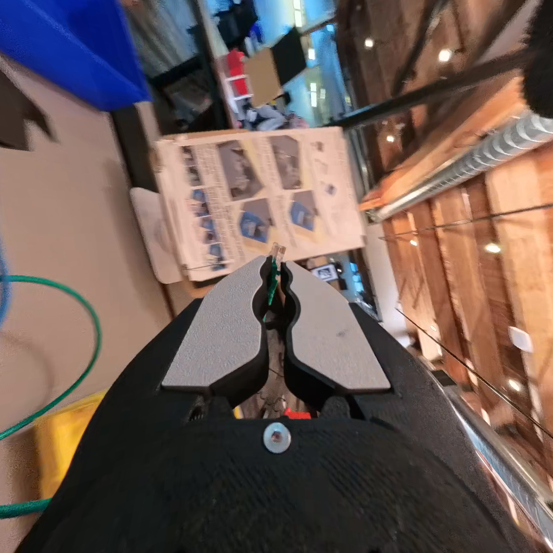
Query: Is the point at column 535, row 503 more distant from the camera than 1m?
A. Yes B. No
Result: A
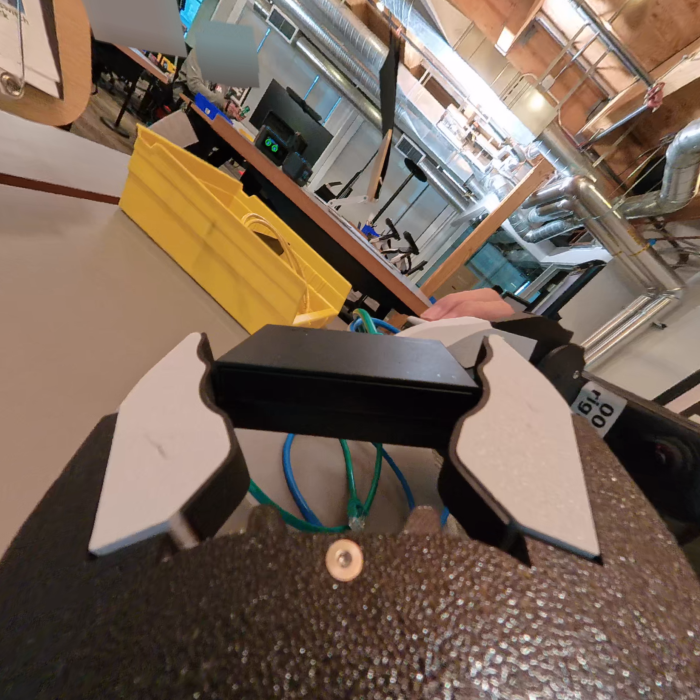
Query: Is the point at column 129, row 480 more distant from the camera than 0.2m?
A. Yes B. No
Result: B
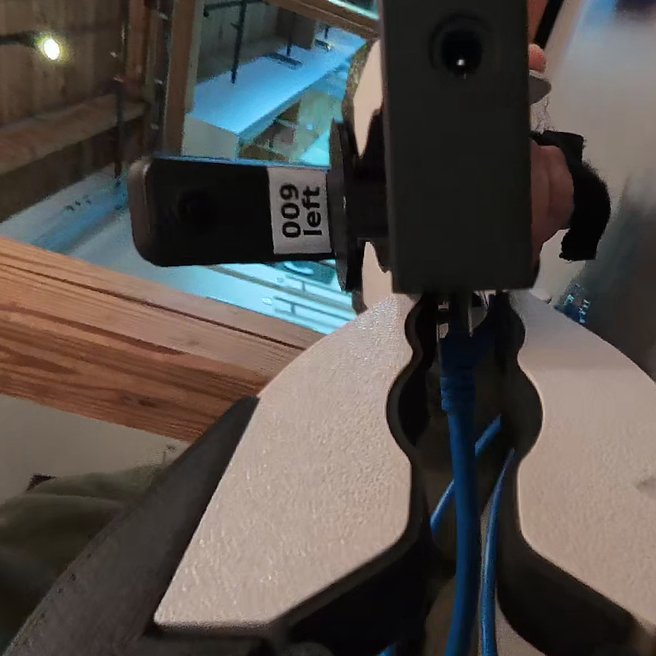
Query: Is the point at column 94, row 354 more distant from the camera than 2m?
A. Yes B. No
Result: B
